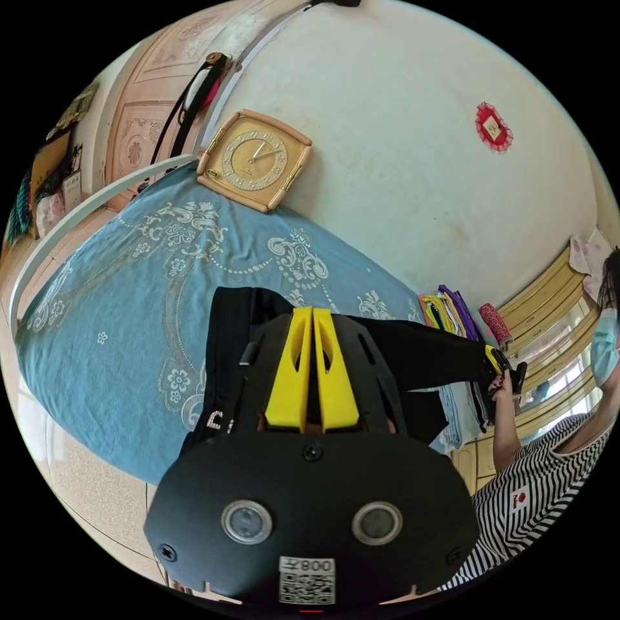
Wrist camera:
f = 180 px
Where along the depth axis is point <452, 231>, counting from the camera? 74.2 cm
From where the camera stands, is point <445, 299> or point <193, 389> closer? point <193, 389>
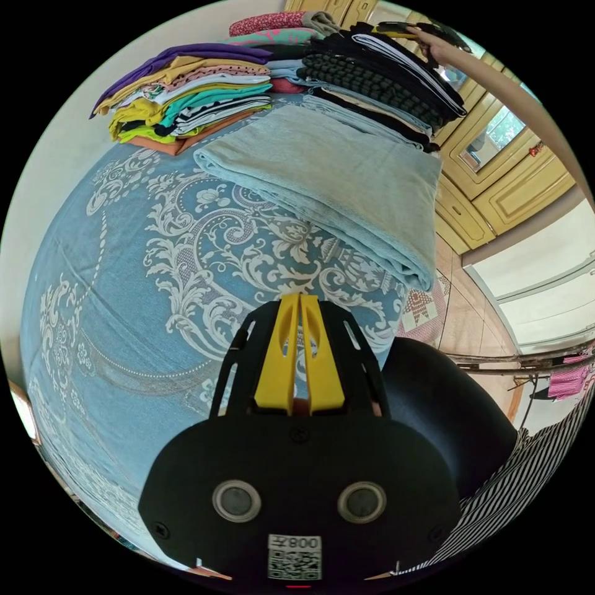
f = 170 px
Where along the depth axis is point <155, 300>, counting from the camera? 17.4 cm
From where the camera stands, is point <237, 310> or point <399, 191> closer? point <237, 310>
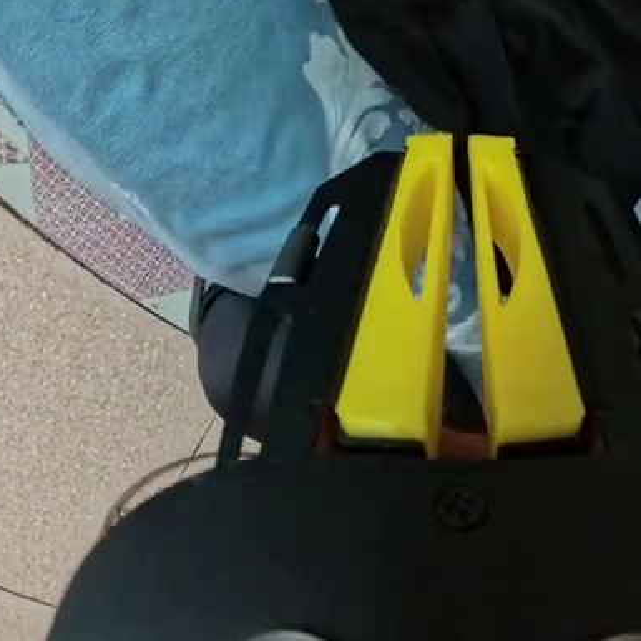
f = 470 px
Where along the depth axis is point <608, 351>, counting from the camera? 6.6 cm
From where the camera stands, is point <601, 88> or point <53, 251> closer? point <601, 88>
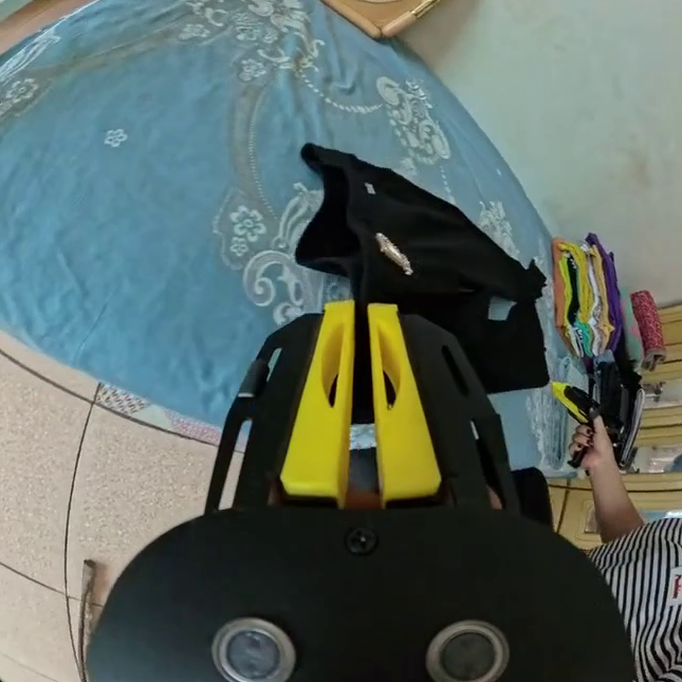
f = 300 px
Where along the depth axis is point <102, 281>, counting from the camera? 19.8 cm
From where the camera stands, is point <405, 215> or point <392, 498> closer? point <392, 498>
